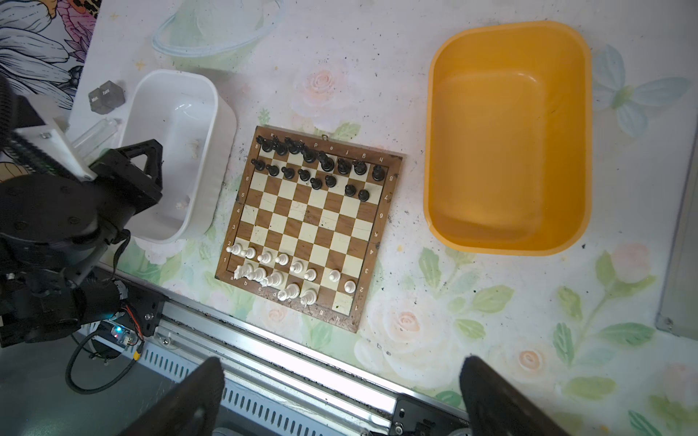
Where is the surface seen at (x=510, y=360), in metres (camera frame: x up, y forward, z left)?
(-0.154, 0.310, -0.215)

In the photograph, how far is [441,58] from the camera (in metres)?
0.30

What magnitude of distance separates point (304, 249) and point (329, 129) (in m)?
0.18

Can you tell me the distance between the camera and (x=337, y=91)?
1.271ft

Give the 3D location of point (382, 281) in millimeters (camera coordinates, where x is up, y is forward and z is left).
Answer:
(-69, 351, -57)

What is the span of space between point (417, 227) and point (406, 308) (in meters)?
0.11

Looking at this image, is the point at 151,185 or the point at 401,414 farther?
the point at 401,414

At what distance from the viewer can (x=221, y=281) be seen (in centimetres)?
38.8

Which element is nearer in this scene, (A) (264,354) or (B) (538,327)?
(B) (538,327)

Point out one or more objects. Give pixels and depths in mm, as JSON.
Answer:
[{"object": "yellow plastic tray", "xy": [506, 151], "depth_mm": 327}, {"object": "white plastic tray", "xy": [223, 154], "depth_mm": 395}]

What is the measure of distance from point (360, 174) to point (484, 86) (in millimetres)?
206

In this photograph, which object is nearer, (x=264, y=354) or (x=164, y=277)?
(x=264, y=354)

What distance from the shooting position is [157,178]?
33.4 cm

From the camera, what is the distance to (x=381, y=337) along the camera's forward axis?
1.133 ft

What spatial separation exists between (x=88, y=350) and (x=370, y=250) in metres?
0.54

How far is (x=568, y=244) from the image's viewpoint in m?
0.25

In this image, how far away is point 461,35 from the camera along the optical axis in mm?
288

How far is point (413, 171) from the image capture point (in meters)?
0.35
